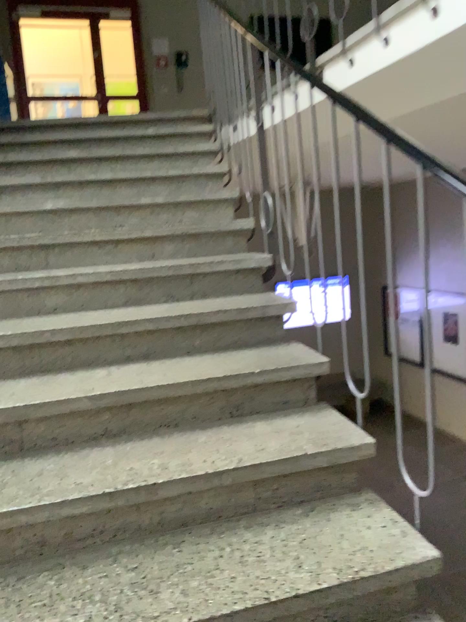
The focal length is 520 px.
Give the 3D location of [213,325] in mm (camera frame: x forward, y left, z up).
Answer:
(1931, 68, -80)

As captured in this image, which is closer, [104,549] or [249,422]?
[104,549]

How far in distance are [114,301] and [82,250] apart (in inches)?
16.4

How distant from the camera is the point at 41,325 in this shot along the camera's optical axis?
1.83m

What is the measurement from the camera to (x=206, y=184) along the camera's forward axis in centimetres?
293

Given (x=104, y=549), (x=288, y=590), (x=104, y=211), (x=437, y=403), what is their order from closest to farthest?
(x=288, y=590) → (x=437, y=403) → (x=104, y=549) → (x=104, y=211)

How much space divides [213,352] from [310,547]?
812 mm

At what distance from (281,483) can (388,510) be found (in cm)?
29

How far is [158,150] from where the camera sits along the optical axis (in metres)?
3.30

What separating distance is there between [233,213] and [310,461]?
154 centimetres

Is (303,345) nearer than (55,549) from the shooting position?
No

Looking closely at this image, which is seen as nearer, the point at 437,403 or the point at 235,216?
the point at 437,403

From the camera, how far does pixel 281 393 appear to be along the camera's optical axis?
1706 mm

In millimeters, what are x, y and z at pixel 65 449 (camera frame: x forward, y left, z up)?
(1521, 489, -426)

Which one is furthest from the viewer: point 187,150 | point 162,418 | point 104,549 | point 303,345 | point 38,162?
point 187,150

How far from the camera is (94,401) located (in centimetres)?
156

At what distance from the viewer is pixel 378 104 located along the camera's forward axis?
273cm

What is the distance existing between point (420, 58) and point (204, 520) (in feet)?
6.62

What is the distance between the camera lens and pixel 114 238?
7.78 feet

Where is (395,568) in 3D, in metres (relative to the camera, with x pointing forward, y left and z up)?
(1.17, -0.37, -0.59)

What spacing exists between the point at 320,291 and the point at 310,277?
74mm

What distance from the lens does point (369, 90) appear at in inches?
103

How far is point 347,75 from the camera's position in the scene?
264 centimetres
